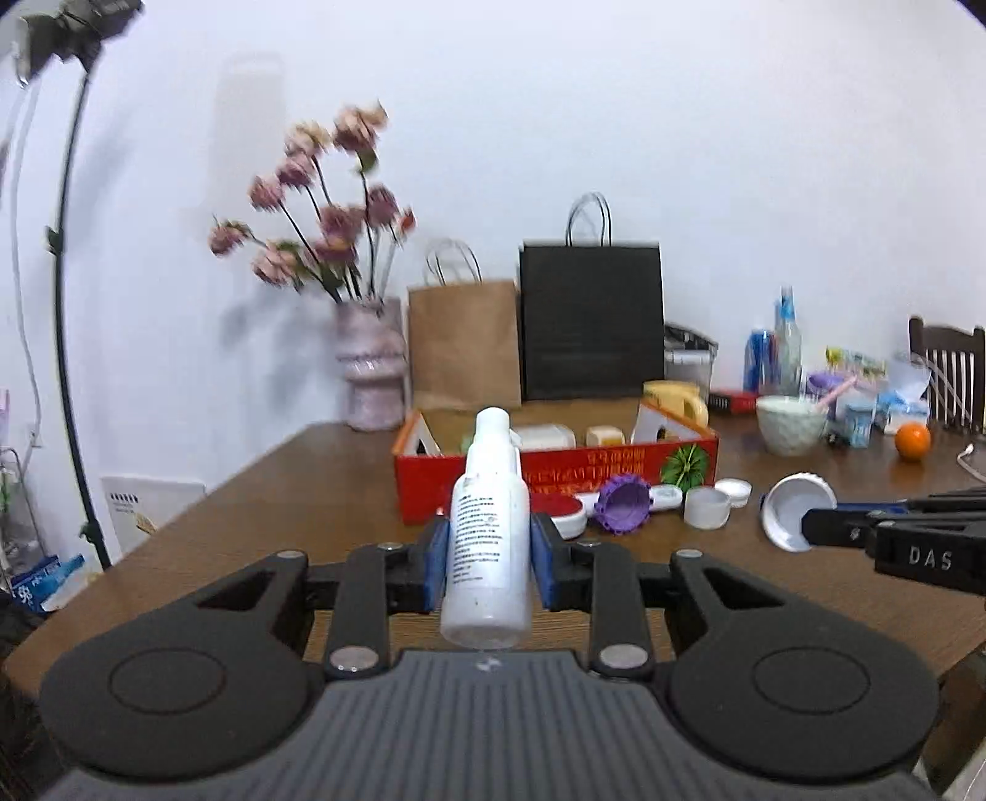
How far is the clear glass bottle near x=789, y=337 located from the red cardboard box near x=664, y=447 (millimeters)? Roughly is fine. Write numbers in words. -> six hundred sixty-two millimetres
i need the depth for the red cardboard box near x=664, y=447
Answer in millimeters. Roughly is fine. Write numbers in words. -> four hundred thirty-five millimetres
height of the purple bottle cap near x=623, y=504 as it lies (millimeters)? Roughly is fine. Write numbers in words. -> fifty-three millimetres
